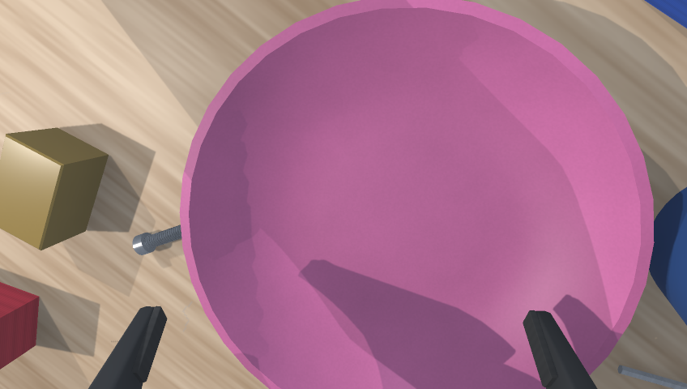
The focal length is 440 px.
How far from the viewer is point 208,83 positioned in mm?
150

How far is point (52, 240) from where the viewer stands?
15.6cm

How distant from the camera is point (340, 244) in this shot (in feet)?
0.49

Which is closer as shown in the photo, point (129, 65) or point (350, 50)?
point (350, 50)

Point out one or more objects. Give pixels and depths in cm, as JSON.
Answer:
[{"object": "bowl", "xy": [413, 202], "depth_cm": 14.3}, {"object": "block", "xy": [48, 185], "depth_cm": 14.5}, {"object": "bolt", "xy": [155, 240], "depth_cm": 16.2}]

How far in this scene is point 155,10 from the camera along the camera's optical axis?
0.15 metres

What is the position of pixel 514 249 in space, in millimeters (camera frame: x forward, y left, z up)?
(140, -54, -17)

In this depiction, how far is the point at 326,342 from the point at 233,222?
2.08 inches

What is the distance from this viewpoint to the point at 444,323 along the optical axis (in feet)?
0.49

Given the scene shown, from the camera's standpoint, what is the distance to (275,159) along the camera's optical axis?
144 millimetres

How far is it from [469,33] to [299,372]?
11.8 cm

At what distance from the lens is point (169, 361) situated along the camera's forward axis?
18.2 cm

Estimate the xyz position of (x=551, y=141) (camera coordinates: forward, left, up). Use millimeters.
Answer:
(124, -58, 15)

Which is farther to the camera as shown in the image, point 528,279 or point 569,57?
point 528,279

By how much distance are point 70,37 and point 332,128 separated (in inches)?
3.91

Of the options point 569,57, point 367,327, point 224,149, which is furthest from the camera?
point 367,327

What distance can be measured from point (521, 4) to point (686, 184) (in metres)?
0.07

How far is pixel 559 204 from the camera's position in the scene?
129 mm
